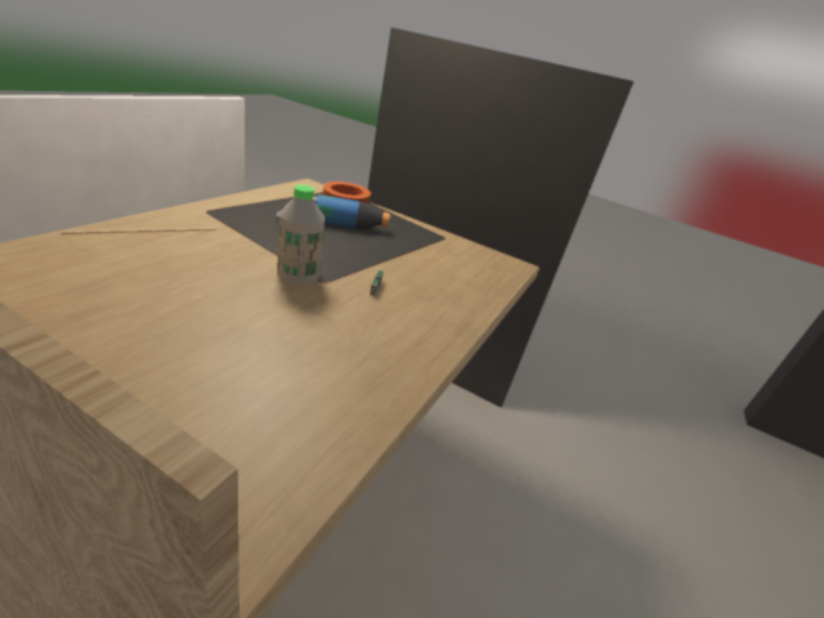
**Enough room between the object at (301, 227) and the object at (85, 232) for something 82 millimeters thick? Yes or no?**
Yes.

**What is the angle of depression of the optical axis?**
Approximately 31°.

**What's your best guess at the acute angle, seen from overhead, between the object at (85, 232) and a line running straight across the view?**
Approximately 30°.

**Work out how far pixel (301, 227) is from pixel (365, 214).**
Approximately 280 millimeters.

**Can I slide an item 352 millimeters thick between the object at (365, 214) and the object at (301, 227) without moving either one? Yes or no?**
No.

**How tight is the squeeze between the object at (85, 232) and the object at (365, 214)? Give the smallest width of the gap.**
Approximately 182 millimeters.

